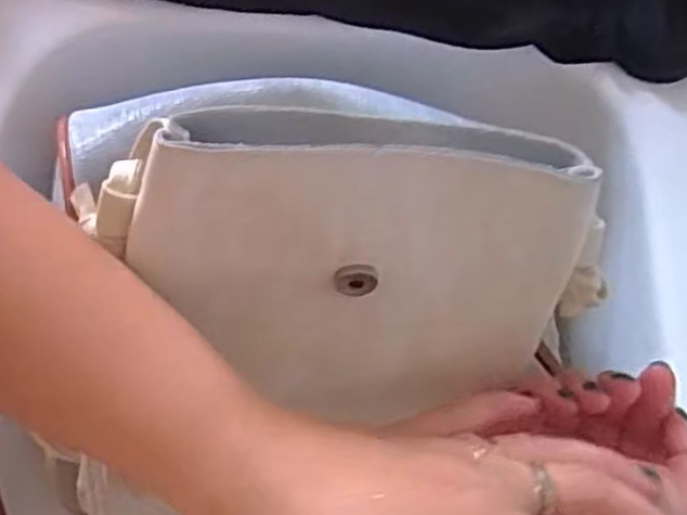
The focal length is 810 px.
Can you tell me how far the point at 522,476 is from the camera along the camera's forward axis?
0.256 meters

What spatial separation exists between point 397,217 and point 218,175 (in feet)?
0.207

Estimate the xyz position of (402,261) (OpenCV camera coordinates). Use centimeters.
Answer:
(1.9, 0.1, 27.8)

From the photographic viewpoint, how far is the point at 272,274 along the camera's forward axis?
0.270m

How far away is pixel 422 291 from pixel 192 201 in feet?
0.300

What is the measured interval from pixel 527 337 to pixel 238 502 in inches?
5.41

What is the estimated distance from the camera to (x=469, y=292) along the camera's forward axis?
29.1cm

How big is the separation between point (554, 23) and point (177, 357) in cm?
23.9

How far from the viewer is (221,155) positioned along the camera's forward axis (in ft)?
0.759

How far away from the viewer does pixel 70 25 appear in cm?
34.9

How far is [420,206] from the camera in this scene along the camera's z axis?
10.37 inches

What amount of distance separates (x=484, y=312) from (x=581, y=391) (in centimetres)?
4.5

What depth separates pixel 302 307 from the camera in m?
0.285

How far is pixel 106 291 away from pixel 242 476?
0.208ft

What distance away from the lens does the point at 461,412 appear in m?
0.295

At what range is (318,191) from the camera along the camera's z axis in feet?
0.815

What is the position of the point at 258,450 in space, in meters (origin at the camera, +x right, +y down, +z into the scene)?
(-0.024, 0.053, 0.227)

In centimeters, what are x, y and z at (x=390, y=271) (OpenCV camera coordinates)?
(1.5, 0.4, 27.9)
